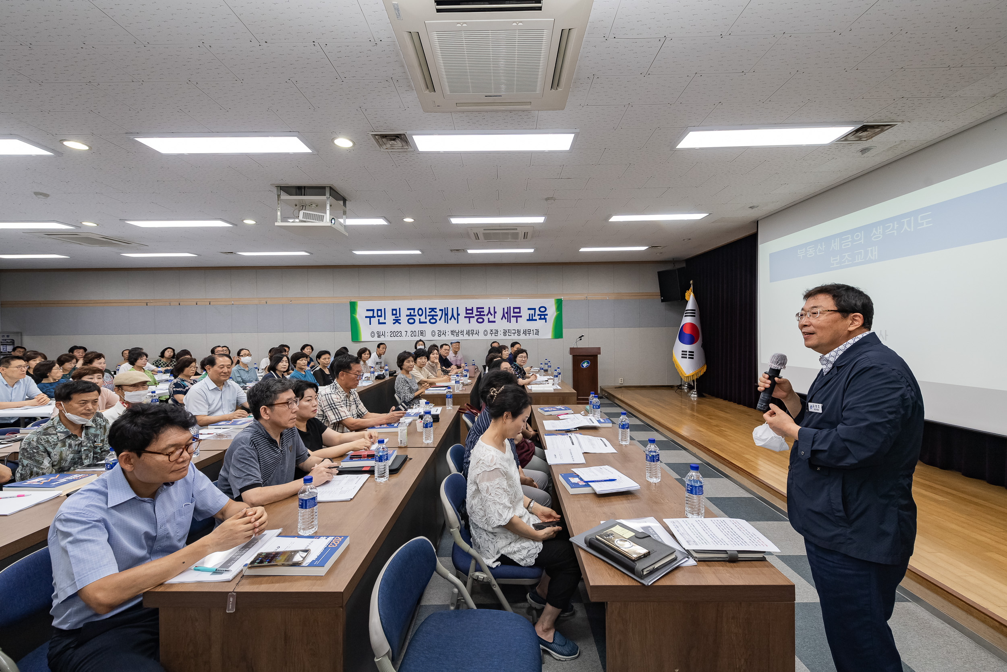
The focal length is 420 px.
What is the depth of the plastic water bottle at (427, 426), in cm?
312.7
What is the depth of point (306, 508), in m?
1.64
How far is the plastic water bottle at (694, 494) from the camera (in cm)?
181.0
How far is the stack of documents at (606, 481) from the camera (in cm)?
221.1
